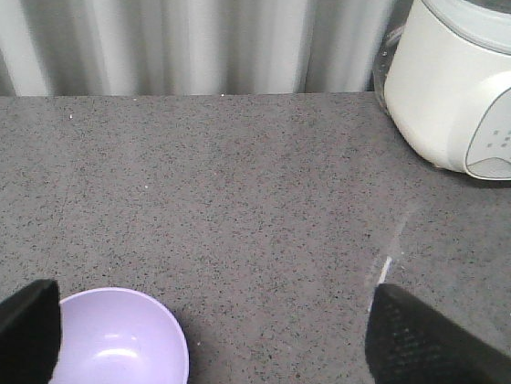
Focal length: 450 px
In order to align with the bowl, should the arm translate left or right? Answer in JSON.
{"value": "left"}
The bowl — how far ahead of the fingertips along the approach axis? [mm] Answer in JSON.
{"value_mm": 191}
